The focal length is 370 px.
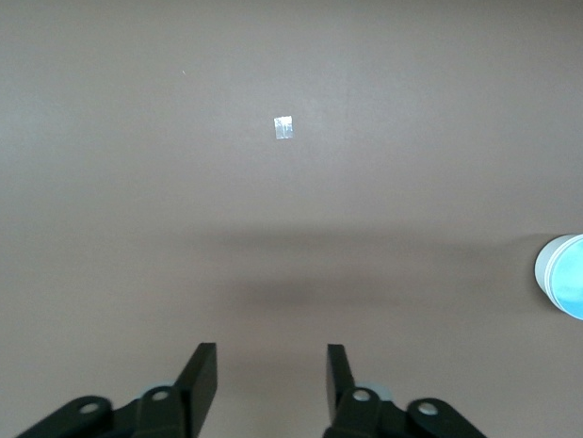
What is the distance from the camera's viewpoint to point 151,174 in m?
0.537

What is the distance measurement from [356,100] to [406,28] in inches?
4.39

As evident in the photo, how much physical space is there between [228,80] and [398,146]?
256 mm

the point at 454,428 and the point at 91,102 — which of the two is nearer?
the point at 454,428

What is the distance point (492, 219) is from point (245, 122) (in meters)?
0.384

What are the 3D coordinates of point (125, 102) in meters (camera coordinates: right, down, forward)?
(-0.236, -0.166, 0.521)

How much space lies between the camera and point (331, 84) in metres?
0.506

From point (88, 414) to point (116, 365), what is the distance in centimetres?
54.8

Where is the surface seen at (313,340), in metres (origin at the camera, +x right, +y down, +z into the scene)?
(0.033, 0.185, 0.552)

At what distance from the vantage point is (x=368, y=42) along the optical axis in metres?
0.493

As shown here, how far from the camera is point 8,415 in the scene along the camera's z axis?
1.975ft

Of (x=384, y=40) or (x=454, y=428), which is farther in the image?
(x=384, y=40)

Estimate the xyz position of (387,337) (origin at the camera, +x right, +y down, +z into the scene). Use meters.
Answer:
(0.145, 0.180, 0.547)

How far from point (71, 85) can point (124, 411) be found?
0.543 m

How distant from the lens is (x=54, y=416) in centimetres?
10.3

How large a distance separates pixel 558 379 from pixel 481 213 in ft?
0.935

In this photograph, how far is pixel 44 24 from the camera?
0.507 m

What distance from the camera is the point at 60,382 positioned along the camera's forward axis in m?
0.589

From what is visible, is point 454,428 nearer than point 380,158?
Yes

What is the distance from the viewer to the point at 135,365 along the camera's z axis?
0.568m

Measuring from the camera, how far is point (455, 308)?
21.18 inches
